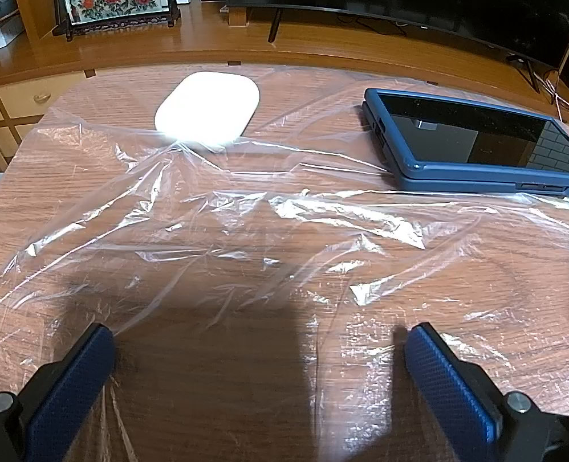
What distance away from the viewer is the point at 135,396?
9.7cm

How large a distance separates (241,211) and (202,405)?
0.08 meters

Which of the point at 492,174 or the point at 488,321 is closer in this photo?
the point at 488,321

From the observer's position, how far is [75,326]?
108 millimetres

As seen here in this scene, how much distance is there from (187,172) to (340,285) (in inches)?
3.22

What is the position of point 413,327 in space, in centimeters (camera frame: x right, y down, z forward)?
(4.7, 3.5, 11.8)

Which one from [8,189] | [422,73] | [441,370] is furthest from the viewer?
[422,73]

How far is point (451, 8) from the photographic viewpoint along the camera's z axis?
85.1 centimetres

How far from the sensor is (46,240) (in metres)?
0.13

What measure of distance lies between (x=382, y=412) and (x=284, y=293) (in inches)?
2.13

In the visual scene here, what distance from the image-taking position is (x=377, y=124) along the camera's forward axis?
0.17m

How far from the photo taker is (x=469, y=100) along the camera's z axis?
0.606 ft

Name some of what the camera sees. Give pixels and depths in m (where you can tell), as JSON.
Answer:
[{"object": "big crinkled clear plastic sheet", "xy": [239, 226]}, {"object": "blue case", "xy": [479, 140], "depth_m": 0.158}]

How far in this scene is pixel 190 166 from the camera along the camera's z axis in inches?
5.98

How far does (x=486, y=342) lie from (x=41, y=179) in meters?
0.22

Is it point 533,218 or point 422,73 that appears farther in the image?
point 422,73

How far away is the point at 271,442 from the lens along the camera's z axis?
0.09 metres

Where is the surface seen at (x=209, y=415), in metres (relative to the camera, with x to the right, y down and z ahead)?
(-0.023, 0.058, 0.097)
